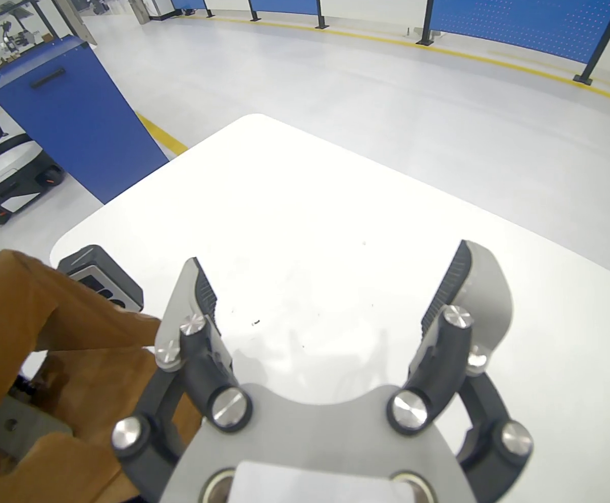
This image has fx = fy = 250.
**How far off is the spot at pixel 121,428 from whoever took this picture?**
Depth: 6.6 cm.

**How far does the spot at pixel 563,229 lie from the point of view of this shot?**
108.5 cm or so.

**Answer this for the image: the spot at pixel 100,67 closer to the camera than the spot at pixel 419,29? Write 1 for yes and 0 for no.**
1

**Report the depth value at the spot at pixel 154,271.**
It's about 43.1 cm away.

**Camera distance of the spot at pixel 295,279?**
It's about 38.7 cm away.

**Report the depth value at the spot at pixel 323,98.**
About 199.3 cm from the camera.

